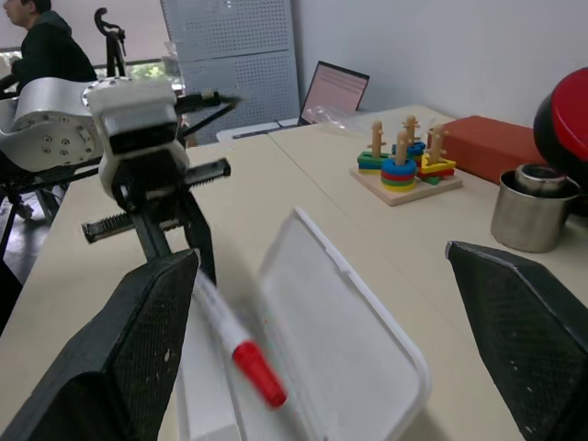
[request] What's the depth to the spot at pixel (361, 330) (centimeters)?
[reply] 23.9cm.
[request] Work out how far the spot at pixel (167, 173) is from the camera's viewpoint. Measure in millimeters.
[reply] 245mm.
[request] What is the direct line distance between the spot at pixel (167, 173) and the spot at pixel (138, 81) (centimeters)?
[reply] 6.2cm.
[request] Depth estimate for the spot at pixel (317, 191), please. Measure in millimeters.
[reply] 583mm.
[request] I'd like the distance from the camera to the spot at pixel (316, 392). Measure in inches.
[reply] 10.6in.
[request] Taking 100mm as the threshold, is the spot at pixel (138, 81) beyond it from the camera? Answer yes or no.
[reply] Yes.
